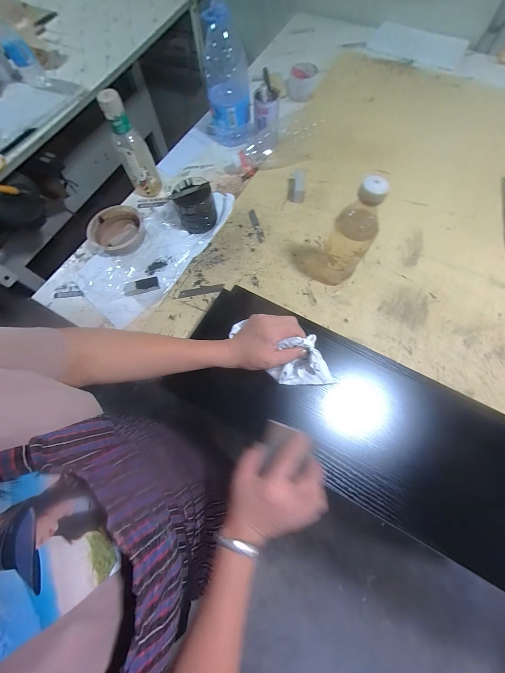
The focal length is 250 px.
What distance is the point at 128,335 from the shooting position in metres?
0.353

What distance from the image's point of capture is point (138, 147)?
60.9 cm

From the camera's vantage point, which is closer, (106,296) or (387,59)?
(106,296)

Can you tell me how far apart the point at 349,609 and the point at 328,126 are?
5.680 feet

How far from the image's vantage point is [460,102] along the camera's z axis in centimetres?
74.0

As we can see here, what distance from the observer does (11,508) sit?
0.601 ft

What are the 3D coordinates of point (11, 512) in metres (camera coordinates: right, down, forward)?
(-0.173, 0.127, 0.183)

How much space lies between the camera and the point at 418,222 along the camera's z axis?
60.2 cm

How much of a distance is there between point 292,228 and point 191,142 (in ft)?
1.495

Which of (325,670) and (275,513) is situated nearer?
(275,513)

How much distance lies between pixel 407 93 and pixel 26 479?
1173 mm

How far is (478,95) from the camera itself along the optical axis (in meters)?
0.758

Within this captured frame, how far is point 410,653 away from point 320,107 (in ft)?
6.364

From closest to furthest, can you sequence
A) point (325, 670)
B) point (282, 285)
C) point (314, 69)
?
point (282, 285) → point (314, 69) → point (325, 670)

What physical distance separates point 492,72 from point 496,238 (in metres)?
0.688

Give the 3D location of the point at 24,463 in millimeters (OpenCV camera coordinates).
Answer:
(-165, 92, 184)

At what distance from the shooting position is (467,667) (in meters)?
0.969

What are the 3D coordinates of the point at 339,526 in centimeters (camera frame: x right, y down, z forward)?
(37.9, 82.4, 110.4)

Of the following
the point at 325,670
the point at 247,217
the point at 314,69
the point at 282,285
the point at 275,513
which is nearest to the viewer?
the point at 275,513

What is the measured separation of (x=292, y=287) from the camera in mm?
549

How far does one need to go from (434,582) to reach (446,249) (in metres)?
1.241

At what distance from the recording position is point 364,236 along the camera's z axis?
42.1 centimetres
